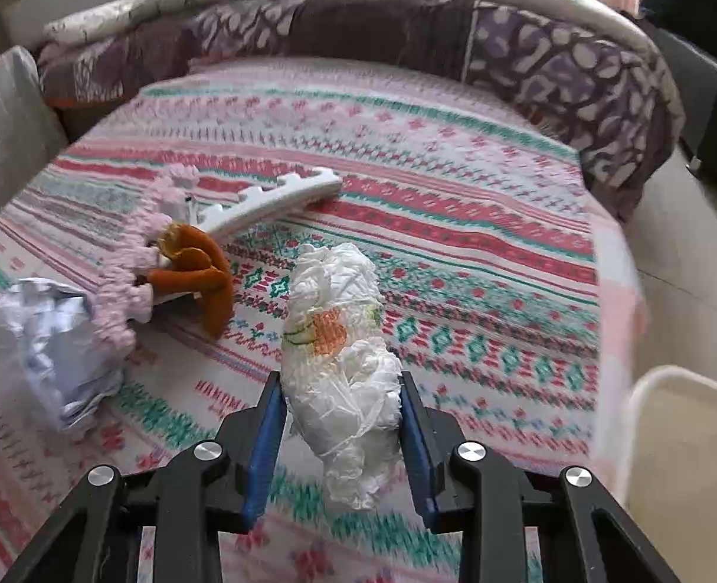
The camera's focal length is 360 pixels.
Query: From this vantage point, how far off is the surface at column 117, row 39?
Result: 62.4 cm
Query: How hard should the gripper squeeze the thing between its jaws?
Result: Gently, since it crushes easily.
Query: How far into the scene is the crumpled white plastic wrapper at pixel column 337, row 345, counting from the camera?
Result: 10.8 cm
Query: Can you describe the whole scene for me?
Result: A black two-jawed gripper reaches over a surface covered with a patterned cloth, with a crumpled white wrapper between its jaws. To the left are a crumpled silvery-white ball, fuzzy pink and orange-brown bands, and a white toothed bar. Behind them is a padded piece of furniture with a dark purple patterned cover, and part of a pale container shows at the right.
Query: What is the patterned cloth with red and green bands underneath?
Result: The crumpled items, hair ties and white toothed bar.
